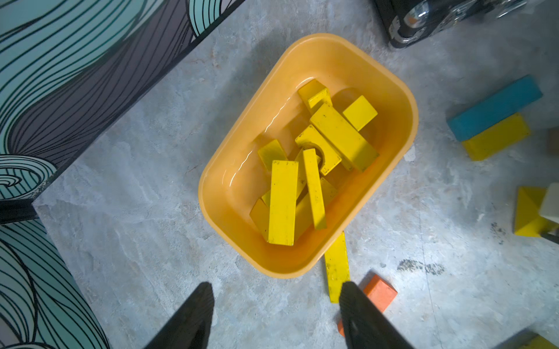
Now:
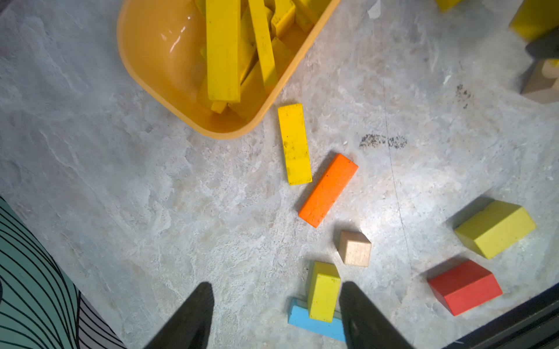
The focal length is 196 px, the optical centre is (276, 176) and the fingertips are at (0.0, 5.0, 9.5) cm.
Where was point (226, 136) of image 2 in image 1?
[281, 276]
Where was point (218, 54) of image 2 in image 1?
[279, 209]
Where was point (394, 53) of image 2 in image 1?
[428, 191]
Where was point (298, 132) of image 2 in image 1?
[340, 257]
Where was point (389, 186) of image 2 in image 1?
[428, 310]
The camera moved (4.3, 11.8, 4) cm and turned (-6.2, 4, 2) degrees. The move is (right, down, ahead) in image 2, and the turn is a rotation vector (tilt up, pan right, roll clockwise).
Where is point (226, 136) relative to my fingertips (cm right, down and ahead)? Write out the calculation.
Same point in image 1: (281, 276)
Lens distortion: small, but non-square pixels can throw off triangulation
Estimated depth: about 19.1 cm
Right of the camera: about -4.9 cm
Down from the camera: about -3.7 cm
Offset = (right, down, depth) - fingertips = (-4.9, -3.7, 19.1) - (0.0, 5.0, 9.5) = (-4.9, -8.7, 9.6) cm
Between the fingers? no
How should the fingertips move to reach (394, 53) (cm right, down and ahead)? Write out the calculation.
Same point in image 1: (428, 191)
Lens distortion: small, but non-square pixels can throw off triangulation
Estimated depth: about 22.9 cm
Right of the camera: about 13.8 cm
Down from the camera: about -13.5 cm
Offset = (right, down, depth) - fingertips = (13.8, -13.5, 22.9) - (0.0, 5.0, 9.5) = (13.8, -18.5, 13.4) cm
Between the fingers? no
